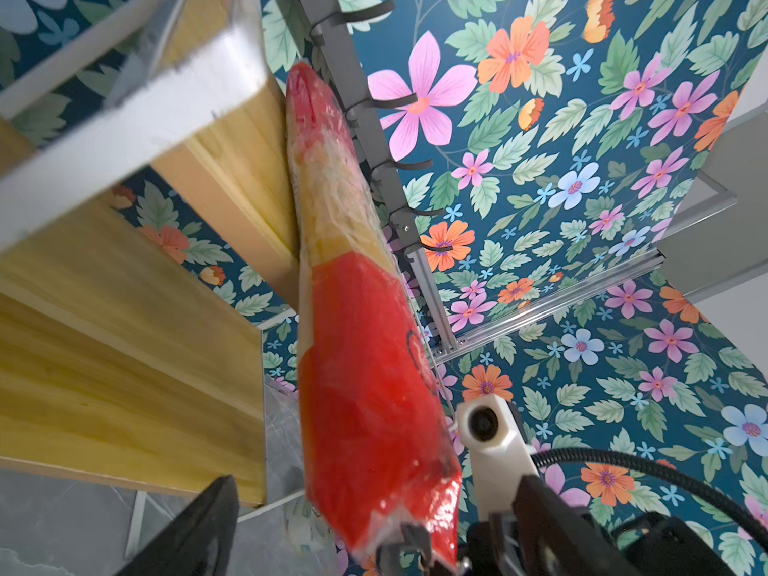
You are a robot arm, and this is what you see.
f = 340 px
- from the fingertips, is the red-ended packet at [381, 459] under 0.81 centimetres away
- nope
